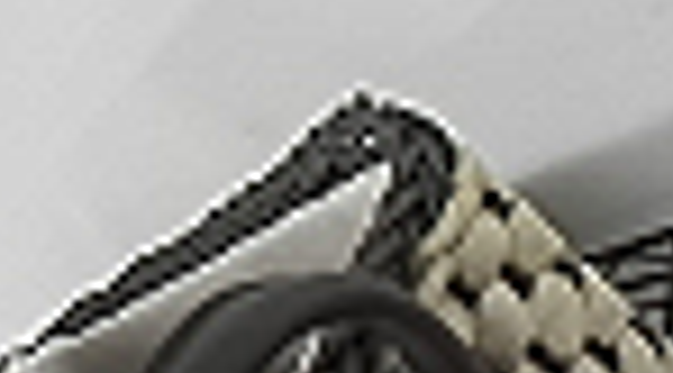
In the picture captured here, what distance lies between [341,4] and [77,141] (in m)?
0.299

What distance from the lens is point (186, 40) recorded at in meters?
0.477

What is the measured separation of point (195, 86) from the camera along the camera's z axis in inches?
19.94

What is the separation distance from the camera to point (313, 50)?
0.436 m

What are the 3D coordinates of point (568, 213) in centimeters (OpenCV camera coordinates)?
(12.2, 1.4, 44.3)

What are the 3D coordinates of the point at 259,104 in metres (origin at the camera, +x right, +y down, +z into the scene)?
(-0.049, -0.051, 0.490)

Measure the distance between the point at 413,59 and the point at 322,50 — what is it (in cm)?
5.3

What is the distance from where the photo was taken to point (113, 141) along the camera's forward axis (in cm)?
59.1

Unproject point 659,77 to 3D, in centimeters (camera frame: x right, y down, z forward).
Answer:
(14.0, -4.9, 36.3)

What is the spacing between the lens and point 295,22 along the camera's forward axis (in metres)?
0.427

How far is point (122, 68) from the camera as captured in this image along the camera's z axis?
1.719 ft

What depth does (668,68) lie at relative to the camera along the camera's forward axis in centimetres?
35.8

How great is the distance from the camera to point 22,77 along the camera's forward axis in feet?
1.898

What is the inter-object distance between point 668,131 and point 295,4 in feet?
0.623

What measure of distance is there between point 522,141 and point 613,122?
47 mm

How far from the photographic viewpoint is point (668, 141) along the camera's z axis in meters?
0.386
